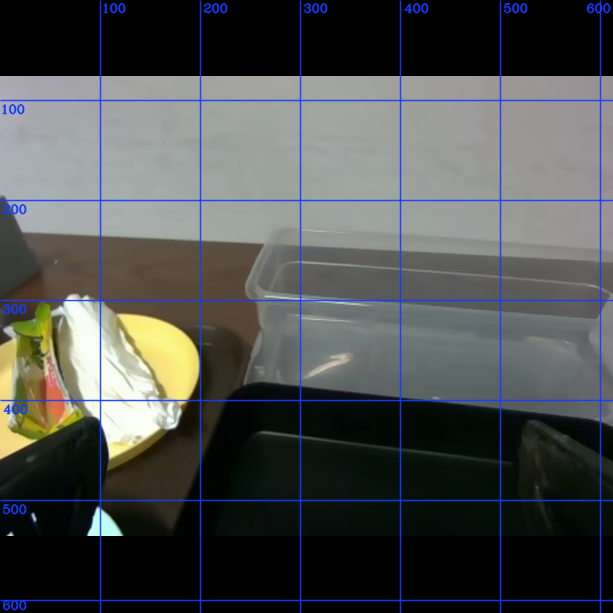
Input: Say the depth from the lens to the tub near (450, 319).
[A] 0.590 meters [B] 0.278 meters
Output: [B] 0.278 meters
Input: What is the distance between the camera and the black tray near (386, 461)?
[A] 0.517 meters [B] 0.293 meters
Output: [B] 0.293 meters
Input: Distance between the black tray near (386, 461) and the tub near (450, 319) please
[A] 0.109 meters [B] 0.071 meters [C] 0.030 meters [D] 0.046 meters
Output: [A] 0.109 meters
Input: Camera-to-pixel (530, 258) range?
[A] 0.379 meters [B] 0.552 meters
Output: [A] 0.379 meters
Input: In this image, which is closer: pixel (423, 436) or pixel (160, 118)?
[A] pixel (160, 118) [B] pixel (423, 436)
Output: [B] pixel (423, 436)
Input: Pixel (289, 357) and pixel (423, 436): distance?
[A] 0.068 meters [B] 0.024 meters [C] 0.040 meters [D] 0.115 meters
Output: [D] 0.115 meters
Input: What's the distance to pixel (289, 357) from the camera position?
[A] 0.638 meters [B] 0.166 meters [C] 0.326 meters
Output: [C] 0.326 meters
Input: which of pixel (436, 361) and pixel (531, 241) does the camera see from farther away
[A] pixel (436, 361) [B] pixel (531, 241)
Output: [B] pixel (531, 241)
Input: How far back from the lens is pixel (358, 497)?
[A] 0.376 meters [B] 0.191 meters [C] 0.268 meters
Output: [C] 0.268 meters
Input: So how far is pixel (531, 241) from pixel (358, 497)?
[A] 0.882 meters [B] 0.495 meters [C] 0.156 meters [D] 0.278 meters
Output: [B] 0.495 meters
